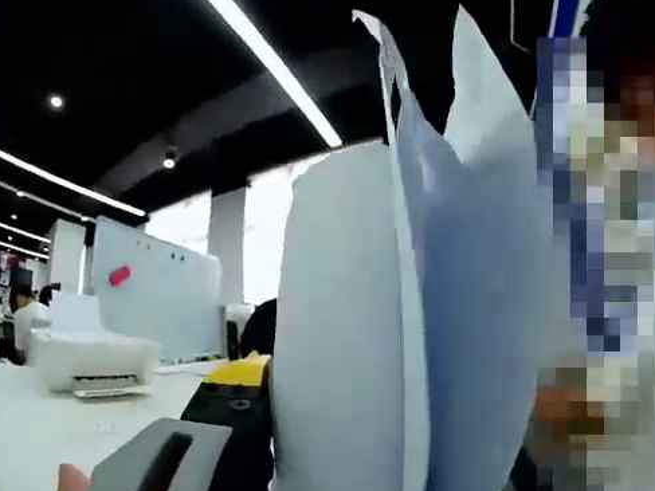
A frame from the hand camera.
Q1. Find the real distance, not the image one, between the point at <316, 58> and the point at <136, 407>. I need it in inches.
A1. Around 100.5 inches, point to point.

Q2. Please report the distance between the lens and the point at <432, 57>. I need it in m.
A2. It's about 2.048 metres away.

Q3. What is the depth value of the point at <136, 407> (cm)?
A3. Somewhere near 49.1 centimetres.

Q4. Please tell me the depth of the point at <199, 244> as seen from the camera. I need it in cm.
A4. 378.1 centimetres, roughly.

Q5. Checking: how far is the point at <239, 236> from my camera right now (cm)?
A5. Its depth is about 353.2 centimetres.

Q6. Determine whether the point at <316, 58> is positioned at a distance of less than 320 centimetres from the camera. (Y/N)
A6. Y

